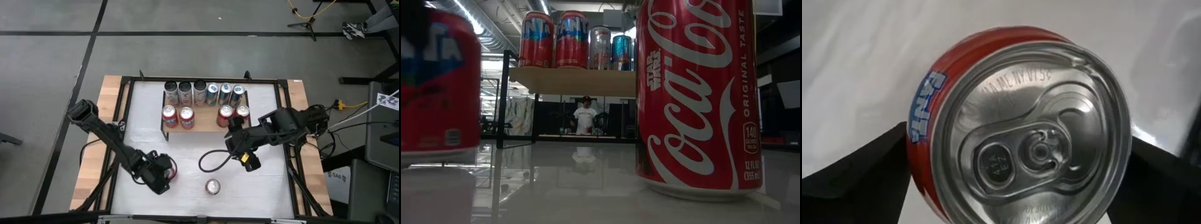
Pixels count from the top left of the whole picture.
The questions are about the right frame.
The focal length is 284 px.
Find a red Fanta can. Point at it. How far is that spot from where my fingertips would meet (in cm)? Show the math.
Where the fingertips would meet: pixel (995, 133), depth ≈ 11.0 cm
Red Fanta can: pixel (1023, 134), depth ≈ 7.2 cm
Forward = object depth − fingertip depth = 7.2 − 11.0 = -3.8 cm
Right of the fingertips ≈ 0.4 cm
Down from the fingertips ≈ -0.6 cm
Distance = √(forward² + right² + down²) = √((-3.8)² + 0.4² + (-0.6)²) = 3.9 cm
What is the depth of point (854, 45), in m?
0.187
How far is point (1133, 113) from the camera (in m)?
0.221
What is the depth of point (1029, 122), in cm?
7.2
